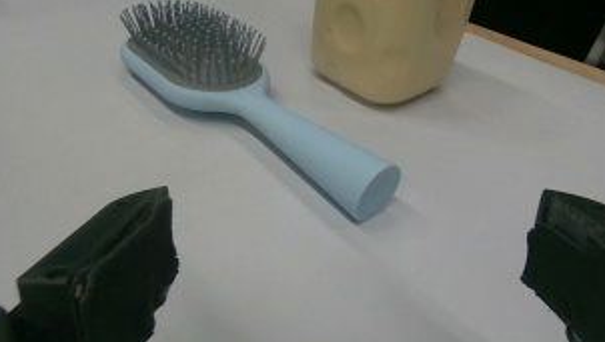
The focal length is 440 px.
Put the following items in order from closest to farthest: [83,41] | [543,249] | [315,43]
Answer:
1. [543,249]
2. [315,43]
3. [83,41]

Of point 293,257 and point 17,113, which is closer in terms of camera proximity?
point 293,257

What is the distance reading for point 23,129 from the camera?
0.784 feet

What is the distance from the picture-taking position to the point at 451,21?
276mm

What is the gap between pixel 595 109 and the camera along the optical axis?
0.33 m

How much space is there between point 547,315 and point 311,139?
5.09 inches

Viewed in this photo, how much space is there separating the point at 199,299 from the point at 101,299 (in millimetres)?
105

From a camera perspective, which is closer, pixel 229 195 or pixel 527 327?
pixel 527 327

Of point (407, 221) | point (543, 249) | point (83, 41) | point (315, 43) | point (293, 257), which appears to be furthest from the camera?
point (83, 41)

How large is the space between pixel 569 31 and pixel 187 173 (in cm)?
177.2

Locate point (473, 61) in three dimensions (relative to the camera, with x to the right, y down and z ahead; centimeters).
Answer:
(14.9, -9.6, 38.1)

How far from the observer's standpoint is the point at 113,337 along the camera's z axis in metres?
0.07

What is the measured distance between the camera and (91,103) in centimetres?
26.6

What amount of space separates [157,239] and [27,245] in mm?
128

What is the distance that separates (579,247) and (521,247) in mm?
141

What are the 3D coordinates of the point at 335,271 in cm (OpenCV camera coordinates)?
(1.4, 4.2, 18.3)

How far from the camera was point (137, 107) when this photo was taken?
267 millimetres

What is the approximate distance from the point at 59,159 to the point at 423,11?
8.38 inches

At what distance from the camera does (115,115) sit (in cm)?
25.8

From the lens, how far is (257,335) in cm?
15.6

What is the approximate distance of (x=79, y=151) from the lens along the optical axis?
22.8cm

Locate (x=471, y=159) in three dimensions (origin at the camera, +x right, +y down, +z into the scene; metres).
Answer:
(0.101, -0.007, 0.258)

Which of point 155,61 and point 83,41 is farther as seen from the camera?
point 83,41
